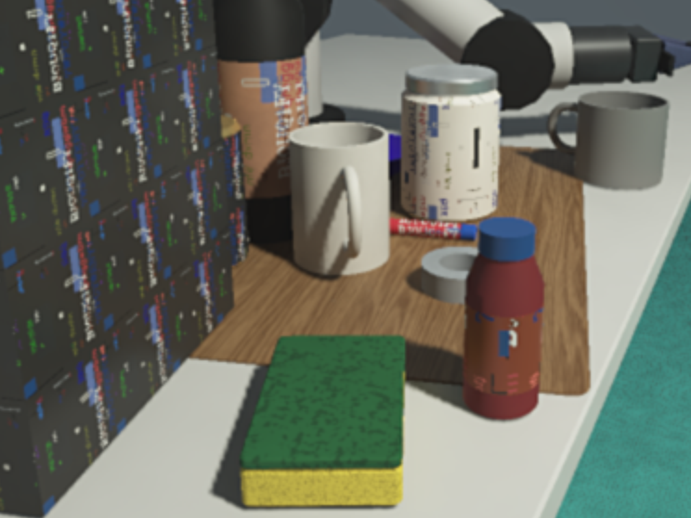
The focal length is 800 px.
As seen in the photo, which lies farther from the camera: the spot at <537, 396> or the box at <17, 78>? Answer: The spot at <537, 396>.
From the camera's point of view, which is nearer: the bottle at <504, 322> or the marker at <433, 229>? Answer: The bottle.
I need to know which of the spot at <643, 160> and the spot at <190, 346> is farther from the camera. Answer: The spot at <643, 160>.
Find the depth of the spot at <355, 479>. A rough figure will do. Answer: 15 inches.
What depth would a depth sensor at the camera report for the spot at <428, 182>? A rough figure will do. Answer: 27 inches.
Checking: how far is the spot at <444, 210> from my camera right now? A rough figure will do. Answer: 27 inches.
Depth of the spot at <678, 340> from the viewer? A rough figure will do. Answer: 84 inches.
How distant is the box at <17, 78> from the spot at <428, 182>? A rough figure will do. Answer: 16 inches.
